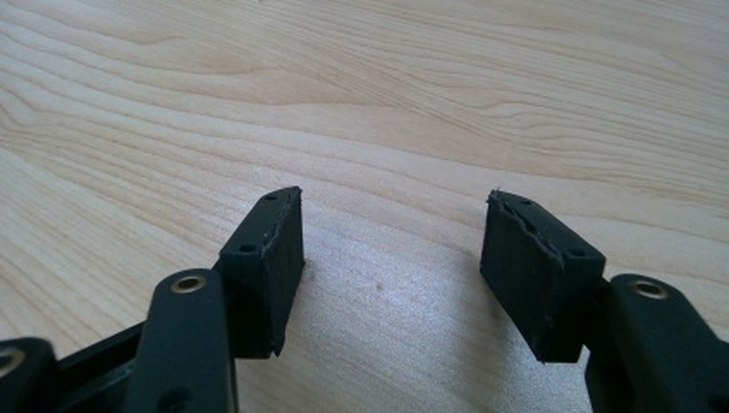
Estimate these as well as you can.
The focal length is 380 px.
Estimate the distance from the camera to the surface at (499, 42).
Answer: ~17.8cm
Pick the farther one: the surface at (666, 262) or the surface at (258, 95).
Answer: The surface at (258, 95)
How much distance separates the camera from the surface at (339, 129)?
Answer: ~14.1cm
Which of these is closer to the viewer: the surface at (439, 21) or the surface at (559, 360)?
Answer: The surface at (559, 360)
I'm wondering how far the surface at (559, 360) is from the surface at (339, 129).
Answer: ~10.2cm
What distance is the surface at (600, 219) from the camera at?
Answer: ~11.8cm
